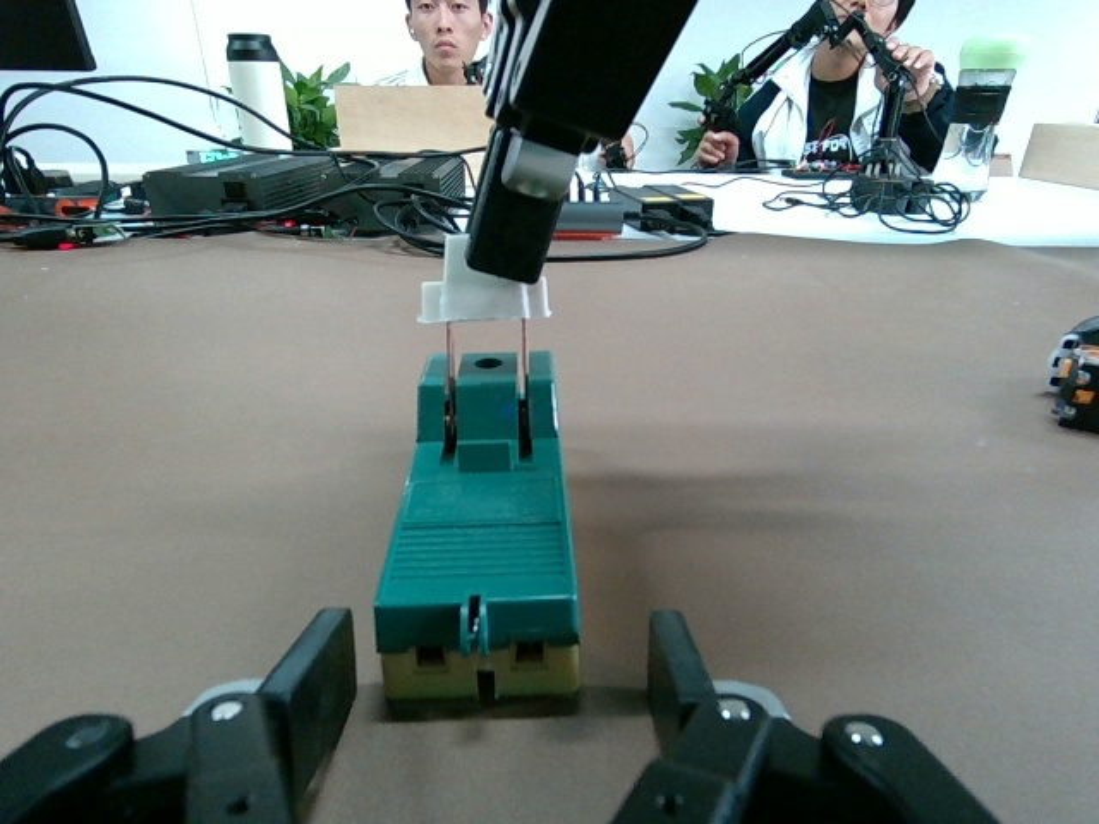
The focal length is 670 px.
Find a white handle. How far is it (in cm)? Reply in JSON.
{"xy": [485, 301], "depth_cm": 19.9}
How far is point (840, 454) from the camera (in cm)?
25.6
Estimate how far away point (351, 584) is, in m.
0.187
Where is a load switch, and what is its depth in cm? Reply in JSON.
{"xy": [478, 541], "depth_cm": 15.7}
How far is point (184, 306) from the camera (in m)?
0.432
